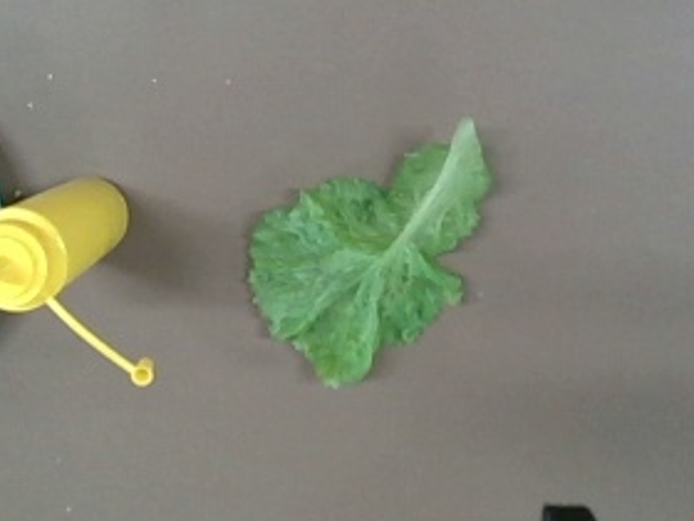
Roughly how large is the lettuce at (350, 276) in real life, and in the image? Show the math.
Actual size ≈ 14.3 cm
Edges: (260, 316), (483, 219)
Apparent size = √((483 - 260)² + (316 - 219)²) = 243 px
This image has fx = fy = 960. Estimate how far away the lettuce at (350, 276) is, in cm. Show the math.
Distance from the camera = focal length · actual size / apparent size = 960 · 14.3 / 243 = 56.5 cm
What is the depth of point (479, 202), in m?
0.569
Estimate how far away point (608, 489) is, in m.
0.592
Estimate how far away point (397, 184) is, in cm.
56.0
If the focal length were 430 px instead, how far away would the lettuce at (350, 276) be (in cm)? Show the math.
Distance from the camera = focal length · actual size / apparent size = 430 · 14.3 / 243 = 25.3 cm
